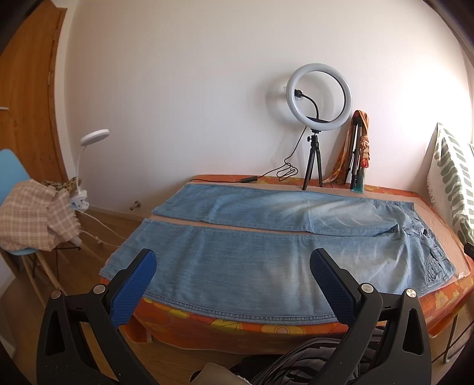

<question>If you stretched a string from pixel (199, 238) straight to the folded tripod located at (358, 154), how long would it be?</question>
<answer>Between pixel (199, 238) and the folded tripod located at (358, 154), the distance is 24.5 inches.</answer>
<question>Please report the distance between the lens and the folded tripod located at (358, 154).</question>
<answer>Along the camera's viewing axis, the folded tripod located at (358, 154) is 22.2 inches out.</answer>
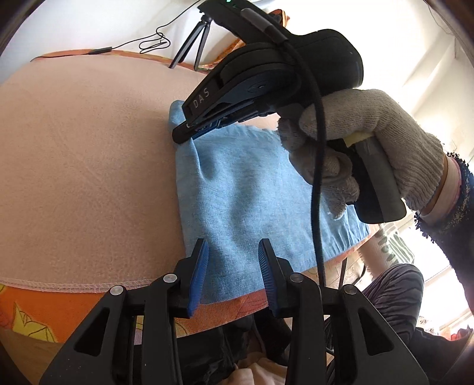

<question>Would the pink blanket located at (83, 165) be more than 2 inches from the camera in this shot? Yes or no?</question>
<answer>yes</answer>
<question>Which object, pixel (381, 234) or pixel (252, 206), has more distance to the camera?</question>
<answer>Between pixel (252, 206) and pixel (381, 234), the one that lies farther from the camera is pixel (381, 234).</answer>
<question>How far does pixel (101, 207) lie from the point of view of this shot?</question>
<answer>The distance from the camera to pixel (101, 207) is 5.0 inches.</answer>
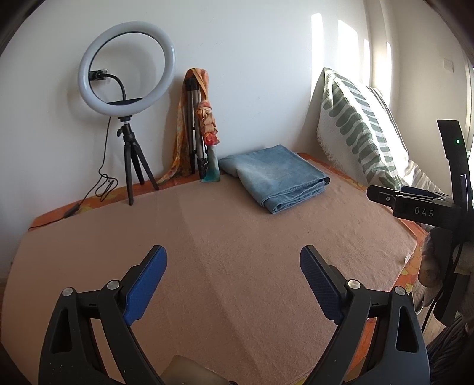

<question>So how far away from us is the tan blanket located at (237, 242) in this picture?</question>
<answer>The tan blanket located at (237, 242) has a depth from the camera of 12.5 inches.</answer>
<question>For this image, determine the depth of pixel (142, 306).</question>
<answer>Seen from the camera, pixel (142, 306) lies at a depth of 2.8 inches.</answer>
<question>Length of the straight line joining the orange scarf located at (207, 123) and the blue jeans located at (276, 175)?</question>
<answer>The orange scarf located at (207, 123) and the blue jeans located at (276, 175) are 8.5 inches apart.</answer>
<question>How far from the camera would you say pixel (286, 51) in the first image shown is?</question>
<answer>The z-distance from the camera to pixel (286, 51) in the first image shown is 19.6 inches.</answer>
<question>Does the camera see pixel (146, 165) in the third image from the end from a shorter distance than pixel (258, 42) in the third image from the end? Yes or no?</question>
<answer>no</answer>
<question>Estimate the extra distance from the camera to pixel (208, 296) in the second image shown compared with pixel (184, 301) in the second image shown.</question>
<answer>Pixel (208, 296) in the second image shown sits deeper in the scene than pixel (184, 301) in the second image shown, by 2.4 inches.</answer>
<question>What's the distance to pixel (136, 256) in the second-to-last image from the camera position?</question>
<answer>The distance from the camera to pixel (136, 256) in the second-to-last image is 5.0 inches.</answer>
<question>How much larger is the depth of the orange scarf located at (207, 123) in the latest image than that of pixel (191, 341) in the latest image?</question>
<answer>Compared with pixel (191, 341) in the latest image, the orange scarf located at (207, 123) in the latest image is farther from the lens by 9.5 inches.</answer>
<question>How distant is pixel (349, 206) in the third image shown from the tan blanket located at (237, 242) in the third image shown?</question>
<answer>The Euclidean distance from the tan blanket located at (237, 242) in the third image shown to pixel (349, 206) in the third image shown measures 12.1 inches.</answer>
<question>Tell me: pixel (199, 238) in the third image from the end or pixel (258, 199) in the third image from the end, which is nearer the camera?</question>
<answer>Of the two, pixel (199, 238) in the third image from the end and pixel (258, 199) in the third image from the end, the one nearest the camera is pixel (199, 238) in the third image from the end.</answer>
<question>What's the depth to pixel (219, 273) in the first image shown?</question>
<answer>Pixel (219, 273) in the first image shown is at a depth of 12.8 inches.</answer>
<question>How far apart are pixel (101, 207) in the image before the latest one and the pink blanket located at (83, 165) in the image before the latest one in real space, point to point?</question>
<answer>distance from pixel (101, 207) in the image before the latest one to the pink blanket located at (83, 165) in the image before the latest one is roughly 2.0 inches</answer>
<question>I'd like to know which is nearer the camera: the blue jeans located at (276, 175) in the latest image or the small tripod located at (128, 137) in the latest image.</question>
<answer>In the depth comparison of the blue jeans located at (276, 175) in the latest image and the small tripod located at (128, 137) in the latest image, the closer one is the small tripod.</answer>
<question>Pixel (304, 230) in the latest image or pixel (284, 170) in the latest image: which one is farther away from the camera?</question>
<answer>Out of pixel (304, 230) in the latest image and pixel (284, 170) in the latest image, the one further from the camera is pixel (284, 170) in the latest image.</answer>
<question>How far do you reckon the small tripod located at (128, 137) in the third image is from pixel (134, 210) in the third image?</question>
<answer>The direct distance between the small tripod located at (128, 137) in the third image and pixel (134, 210) in the third image works out to 6.8 inches.</answer>
